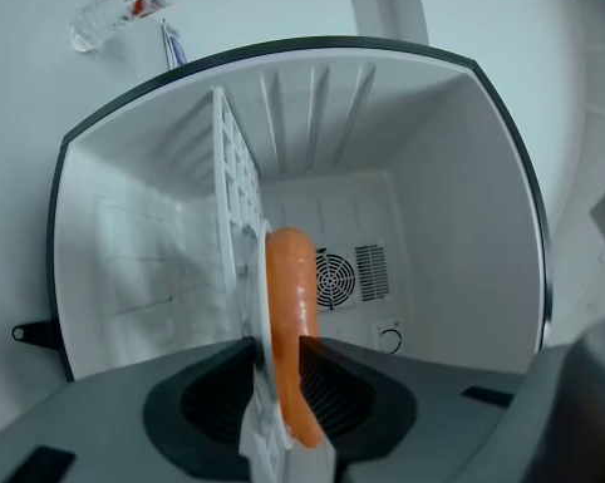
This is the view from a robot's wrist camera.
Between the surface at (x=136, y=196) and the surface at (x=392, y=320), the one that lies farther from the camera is the surface at (x=392, y=320).
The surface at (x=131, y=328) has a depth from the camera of 0.15 metres.
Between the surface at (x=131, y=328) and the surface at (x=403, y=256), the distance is 0.40 metres.
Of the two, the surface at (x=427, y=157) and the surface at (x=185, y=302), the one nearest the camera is the surface at (x=427, y=157).
